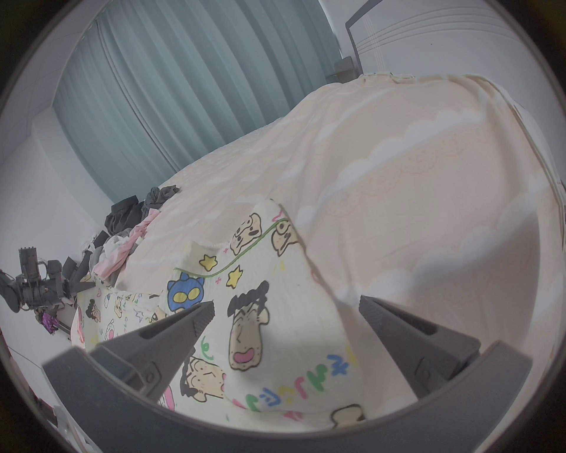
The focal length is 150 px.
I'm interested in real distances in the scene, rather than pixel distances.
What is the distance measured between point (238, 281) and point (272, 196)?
10.4 centimetres

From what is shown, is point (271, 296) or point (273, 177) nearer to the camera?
point (271, 296)

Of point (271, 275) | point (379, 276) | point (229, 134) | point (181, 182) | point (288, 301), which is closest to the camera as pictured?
point (379, 276)

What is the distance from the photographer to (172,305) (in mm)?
122

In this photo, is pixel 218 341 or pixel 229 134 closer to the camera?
pixel 218 341

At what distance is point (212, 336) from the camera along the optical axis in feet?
0.341

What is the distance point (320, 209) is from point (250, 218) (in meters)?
0.094

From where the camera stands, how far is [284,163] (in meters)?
0.224

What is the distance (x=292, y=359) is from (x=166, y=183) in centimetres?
136.0

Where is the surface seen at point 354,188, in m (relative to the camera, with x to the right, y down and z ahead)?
(0.045, -0.024, 0.089)

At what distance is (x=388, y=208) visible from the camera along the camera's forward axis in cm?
7.3

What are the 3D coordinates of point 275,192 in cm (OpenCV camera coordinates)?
(-0.9, -4.1, 18.3)

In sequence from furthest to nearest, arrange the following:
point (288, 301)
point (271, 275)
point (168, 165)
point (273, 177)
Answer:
point (168, 165), point (273, 177), point (271, 275), point (288, 301)

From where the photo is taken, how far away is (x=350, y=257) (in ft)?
0.257

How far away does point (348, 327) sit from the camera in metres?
0.069

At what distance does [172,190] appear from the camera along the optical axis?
0.535 meters

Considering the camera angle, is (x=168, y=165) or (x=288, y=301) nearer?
(x=288, y=301)

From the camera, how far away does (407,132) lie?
0.072m

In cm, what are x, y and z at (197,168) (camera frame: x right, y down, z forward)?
(-45.7, -31.0, 72.2)

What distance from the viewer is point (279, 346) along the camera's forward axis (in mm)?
73

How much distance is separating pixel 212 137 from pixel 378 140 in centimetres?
144.0

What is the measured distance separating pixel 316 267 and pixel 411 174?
0.079 meters

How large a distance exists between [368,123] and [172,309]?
0.248 metres
